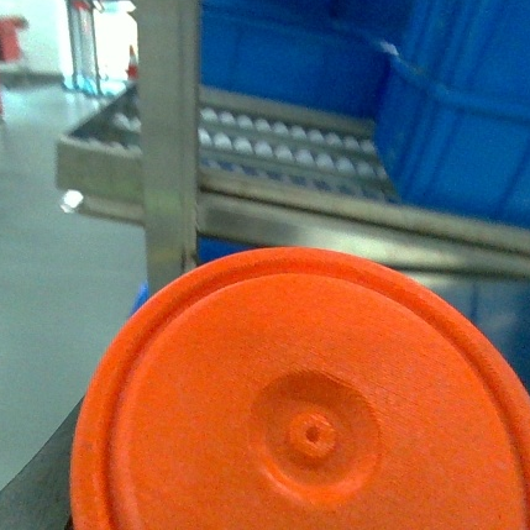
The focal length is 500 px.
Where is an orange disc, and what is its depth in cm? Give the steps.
Pixel: (319, 407)
Edges: (89, 389), (524, 389)
Apparent size = 524 − 89 = 435 px
Physical size ≈ 6.0 cm
Depth = focal length × physical size / apparent size = 500 × 6.0 / 435 = 6.9 cm
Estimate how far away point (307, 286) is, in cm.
7.0
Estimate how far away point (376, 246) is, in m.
0.632
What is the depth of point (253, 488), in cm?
6.6
